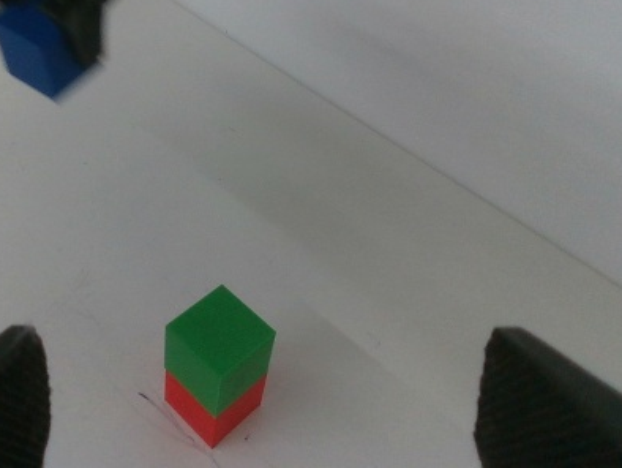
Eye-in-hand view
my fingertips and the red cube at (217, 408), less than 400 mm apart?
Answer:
yes
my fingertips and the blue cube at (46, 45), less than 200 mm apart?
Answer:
no
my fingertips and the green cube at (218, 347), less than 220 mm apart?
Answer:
no
